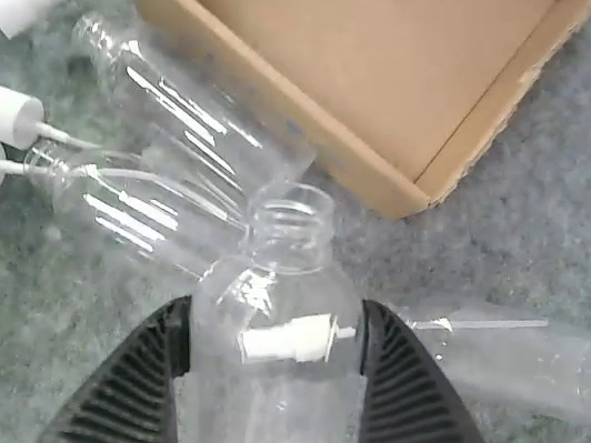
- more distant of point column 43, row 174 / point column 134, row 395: point column 43, row 174
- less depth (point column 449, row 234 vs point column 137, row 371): point column 137, row 371
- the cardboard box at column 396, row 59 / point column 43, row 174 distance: 17.6cm
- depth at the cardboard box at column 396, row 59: 25.2cm
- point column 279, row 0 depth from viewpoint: 24.9cm
